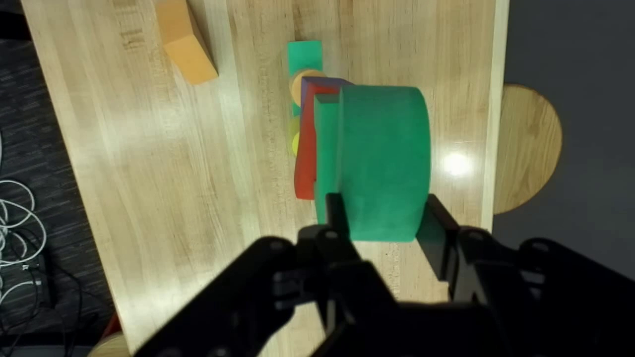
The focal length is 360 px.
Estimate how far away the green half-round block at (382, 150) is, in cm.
17.3
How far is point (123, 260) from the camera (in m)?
0.545
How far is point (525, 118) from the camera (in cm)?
91.1
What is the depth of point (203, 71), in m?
0.461
